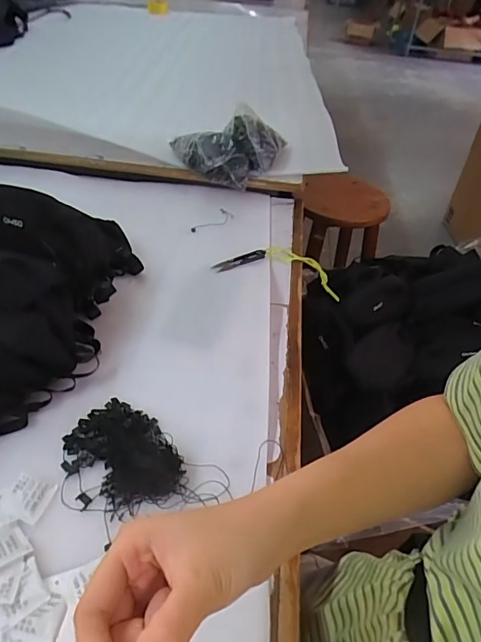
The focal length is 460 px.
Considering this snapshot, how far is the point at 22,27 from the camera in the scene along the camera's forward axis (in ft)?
5.414

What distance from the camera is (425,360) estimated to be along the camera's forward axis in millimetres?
859

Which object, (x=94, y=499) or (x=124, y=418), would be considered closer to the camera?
(x=94, y=499)

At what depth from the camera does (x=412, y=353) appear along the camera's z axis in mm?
863

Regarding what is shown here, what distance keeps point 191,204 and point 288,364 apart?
47.1cm

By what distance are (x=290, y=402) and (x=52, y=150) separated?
0.695 meters

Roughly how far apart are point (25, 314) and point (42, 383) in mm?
78

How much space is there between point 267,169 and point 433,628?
77.7cm

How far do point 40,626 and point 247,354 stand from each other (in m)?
0.345

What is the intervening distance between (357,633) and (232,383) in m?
0.275

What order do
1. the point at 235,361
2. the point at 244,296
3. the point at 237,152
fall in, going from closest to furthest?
the point at 235,361, the point at 244,296, the point at 237,152

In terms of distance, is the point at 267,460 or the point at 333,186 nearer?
the point at 267,460

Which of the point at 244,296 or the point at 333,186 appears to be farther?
the point at 333,186

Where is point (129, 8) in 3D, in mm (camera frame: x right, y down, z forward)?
(-441, -1238, 1815)

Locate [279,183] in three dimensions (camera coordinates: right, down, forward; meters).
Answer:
(0.076, -0.270, 0.897)

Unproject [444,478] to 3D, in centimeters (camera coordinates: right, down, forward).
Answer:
(15.2, 11.6, 34.0)

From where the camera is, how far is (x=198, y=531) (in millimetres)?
241

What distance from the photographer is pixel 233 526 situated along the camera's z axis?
24.6cm

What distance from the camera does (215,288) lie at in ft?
2.187

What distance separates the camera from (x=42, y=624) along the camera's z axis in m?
0.345

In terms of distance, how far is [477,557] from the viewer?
0.263 meters

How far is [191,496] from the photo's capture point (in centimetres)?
42.1

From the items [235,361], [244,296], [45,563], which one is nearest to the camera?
[45,563]
